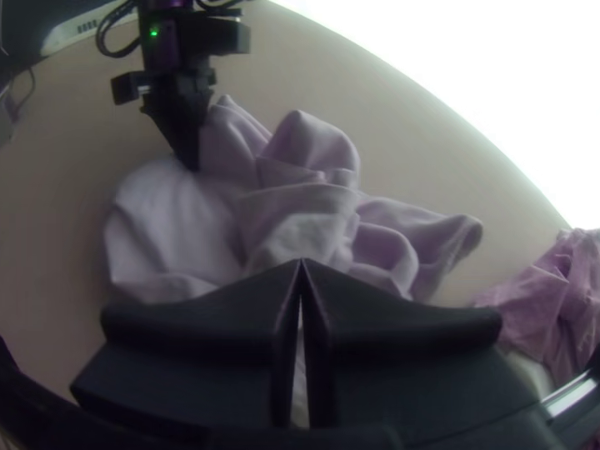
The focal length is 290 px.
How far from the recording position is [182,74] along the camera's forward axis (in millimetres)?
211

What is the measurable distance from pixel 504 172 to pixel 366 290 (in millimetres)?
411

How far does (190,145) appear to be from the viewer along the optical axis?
247 mm

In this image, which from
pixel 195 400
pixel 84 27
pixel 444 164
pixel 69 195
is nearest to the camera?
pixel 195 400

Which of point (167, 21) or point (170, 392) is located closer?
point (170, 392)

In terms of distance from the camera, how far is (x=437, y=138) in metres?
0.36

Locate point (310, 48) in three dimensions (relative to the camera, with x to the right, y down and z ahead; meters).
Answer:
(0.018, -0.317, 0.447)

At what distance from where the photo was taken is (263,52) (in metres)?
0.42

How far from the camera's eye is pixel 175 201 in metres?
0.22

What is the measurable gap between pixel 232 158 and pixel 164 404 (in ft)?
0.75

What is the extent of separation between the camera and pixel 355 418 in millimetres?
30

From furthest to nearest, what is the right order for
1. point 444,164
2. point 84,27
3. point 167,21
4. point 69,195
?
1. point 84,27
2. point 444,164
3. point 69,195
4. point 167,21

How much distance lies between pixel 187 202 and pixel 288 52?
1.159 feet

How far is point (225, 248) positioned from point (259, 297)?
0.514ft

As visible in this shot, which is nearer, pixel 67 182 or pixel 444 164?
pixel 67 182

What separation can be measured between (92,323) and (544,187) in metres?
0.62

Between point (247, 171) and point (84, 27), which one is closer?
point (247, 171)

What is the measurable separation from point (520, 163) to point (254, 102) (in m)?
0.43

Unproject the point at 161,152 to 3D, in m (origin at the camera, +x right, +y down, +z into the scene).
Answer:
(-0.155, -0.077, 0.284)

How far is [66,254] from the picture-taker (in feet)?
0.68

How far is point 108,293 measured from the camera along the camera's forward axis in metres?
0.20

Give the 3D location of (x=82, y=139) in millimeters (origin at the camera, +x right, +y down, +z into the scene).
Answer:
(-283, -100, 279)

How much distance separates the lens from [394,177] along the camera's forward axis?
0.31m
